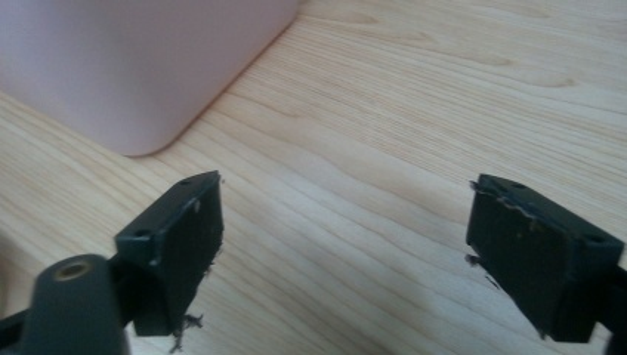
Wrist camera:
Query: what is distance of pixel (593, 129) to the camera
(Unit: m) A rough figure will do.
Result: About 0.16 metres.
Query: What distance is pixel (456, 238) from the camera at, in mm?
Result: About 127 millimetres.
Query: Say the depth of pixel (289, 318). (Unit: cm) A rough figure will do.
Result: About 11 centimetres.
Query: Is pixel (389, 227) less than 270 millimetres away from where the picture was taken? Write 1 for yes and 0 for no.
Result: 1
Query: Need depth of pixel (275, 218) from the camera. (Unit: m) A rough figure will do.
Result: About 0.13 metres.
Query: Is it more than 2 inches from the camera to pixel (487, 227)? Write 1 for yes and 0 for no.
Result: 1
